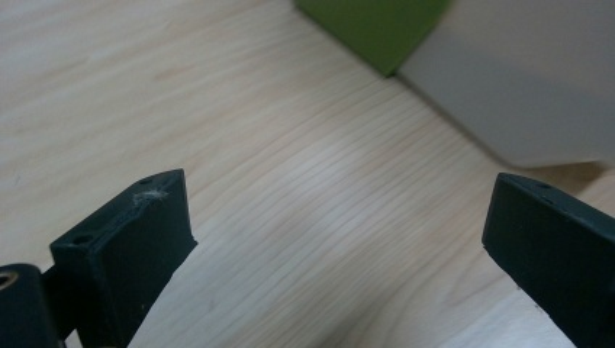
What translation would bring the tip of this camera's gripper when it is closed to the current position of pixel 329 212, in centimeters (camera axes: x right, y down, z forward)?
(0.2, 1.2, 5.1)

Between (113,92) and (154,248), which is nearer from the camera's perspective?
(154,248)

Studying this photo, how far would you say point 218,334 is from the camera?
13.4 cm

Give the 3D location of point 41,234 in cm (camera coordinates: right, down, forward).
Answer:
(-13.8, 3.1, 16.2)

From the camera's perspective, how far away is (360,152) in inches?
7.30

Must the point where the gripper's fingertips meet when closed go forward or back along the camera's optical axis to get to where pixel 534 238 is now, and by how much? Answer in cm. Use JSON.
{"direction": "back", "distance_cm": 4.5}

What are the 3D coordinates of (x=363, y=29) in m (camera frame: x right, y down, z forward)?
(0.037, -0.096, 0.209)

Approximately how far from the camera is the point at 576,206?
0.205 feet

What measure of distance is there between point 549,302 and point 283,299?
0.334 feet

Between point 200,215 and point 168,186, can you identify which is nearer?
point 168,186

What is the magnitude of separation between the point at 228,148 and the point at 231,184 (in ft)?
0.086

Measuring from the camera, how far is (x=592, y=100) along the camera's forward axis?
12.5cm

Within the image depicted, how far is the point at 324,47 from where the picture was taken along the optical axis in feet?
0.793

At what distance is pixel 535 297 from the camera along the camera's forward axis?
69 mm

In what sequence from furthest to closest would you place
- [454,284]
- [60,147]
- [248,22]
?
[248,22], [60,147], [454,284]

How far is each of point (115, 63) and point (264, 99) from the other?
0.410ft

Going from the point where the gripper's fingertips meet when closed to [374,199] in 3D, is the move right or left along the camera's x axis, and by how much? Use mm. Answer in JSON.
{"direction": "right", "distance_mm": 26}

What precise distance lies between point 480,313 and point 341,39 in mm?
195

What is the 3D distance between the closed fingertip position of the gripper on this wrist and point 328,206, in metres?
0.054

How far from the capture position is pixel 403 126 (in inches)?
7.71

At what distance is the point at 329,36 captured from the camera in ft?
0.814

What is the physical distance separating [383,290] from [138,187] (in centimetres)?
11.1

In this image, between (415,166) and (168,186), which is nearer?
(168,186)

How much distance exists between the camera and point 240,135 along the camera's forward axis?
19.6cm

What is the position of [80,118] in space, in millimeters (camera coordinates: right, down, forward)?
(-150, -37, 207)

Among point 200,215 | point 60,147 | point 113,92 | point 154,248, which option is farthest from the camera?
point 113,92

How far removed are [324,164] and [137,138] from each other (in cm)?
11.8
